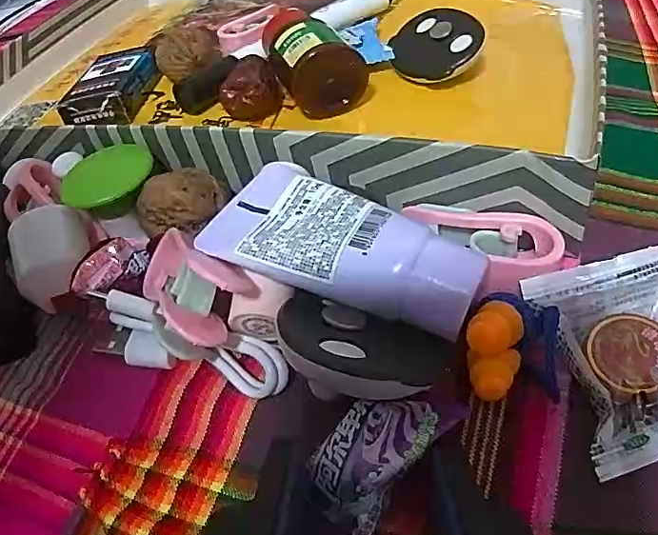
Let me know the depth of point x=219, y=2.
approx. 373 millimetres
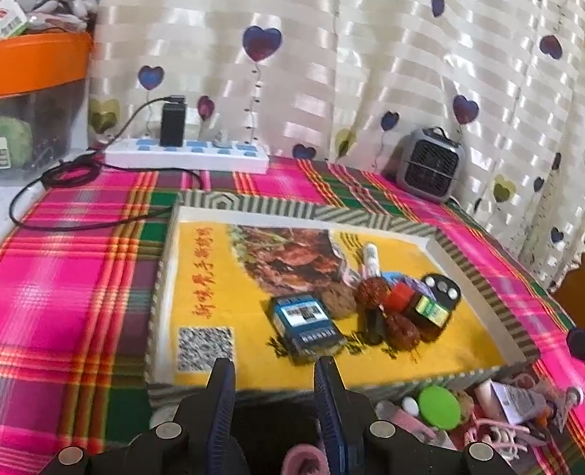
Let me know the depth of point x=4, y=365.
approx. 144 millimetres
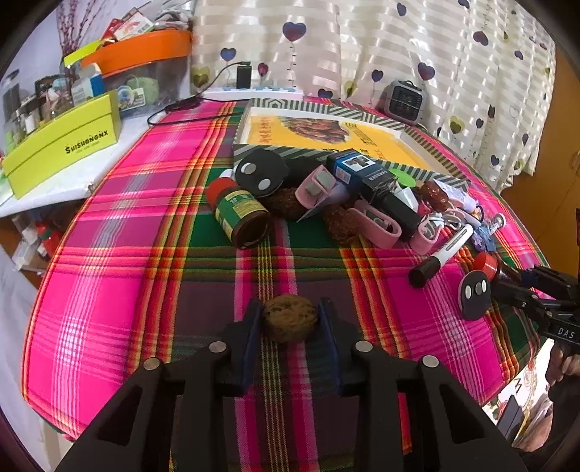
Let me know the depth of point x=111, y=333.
approx. 100 millimetres
